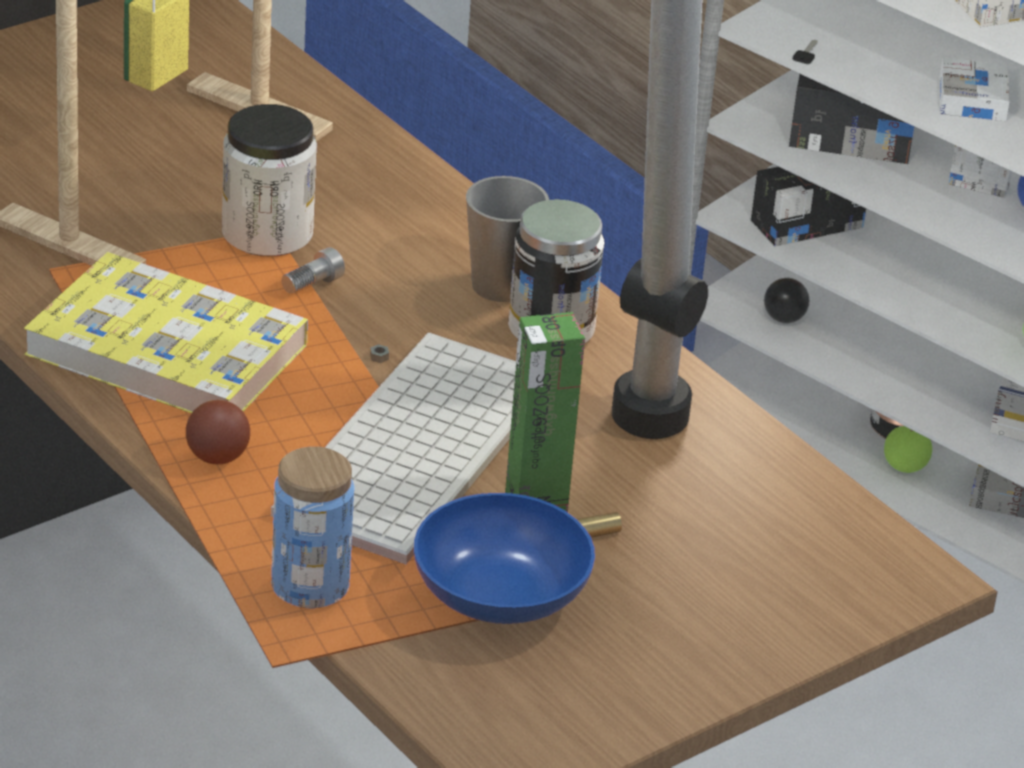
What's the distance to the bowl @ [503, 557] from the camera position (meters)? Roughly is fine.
2.8 m
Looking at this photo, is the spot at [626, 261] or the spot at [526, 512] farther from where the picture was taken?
the spot at [626, 261]
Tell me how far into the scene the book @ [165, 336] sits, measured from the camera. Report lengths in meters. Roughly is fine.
3.0 m
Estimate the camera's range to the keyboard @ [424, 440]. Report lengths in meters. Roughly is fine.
2.9 m
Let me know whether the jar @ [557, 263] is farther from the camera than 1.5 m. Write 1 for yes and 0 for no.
1
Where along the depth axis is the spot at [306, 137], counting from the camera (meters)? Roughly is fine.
3.1 m
